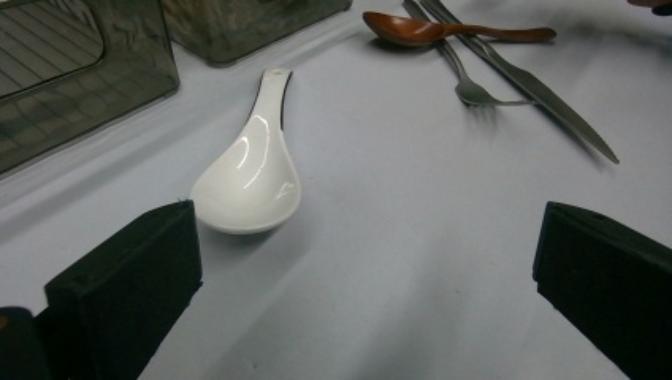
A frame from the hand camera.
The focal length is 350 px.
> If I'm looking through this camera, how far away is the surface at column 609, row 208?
roughly 17.9 centimeters
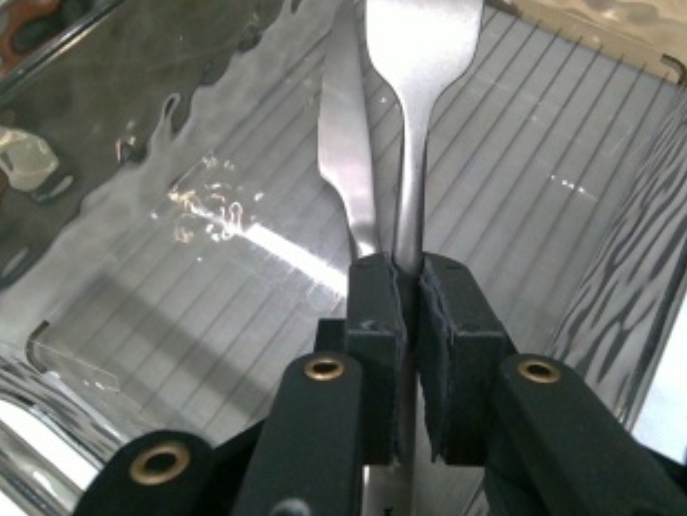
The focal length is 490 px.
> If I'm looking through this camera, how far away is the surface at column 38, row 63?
roughly 13.0 centimeters
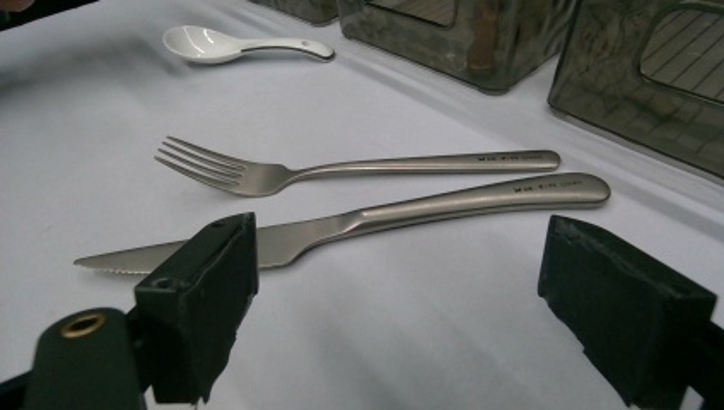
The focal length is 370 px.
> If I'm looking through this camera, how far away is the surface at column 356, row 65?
roughly 25.9 centimeters
